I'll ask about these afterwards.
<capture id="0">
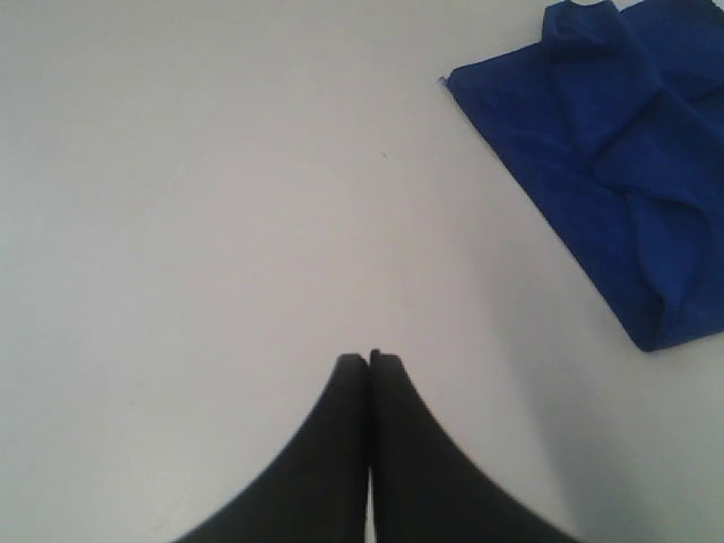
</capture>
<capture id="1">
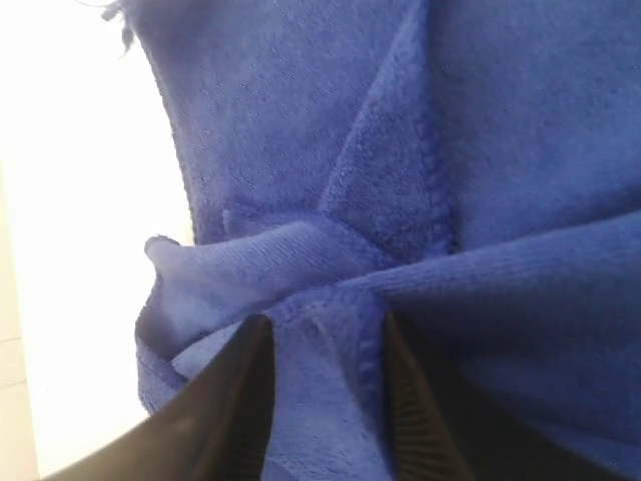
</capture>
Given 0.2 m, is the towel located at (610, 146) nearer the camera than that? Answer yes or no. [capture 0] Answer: no
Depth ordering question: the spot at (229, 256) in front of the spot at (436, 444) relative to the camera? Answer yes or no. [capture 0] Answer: no
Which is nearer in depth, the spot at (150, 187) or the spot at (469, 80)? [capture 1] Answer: spot at (469, 80)
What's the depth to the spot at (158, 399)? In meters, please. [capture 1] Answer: 0.189
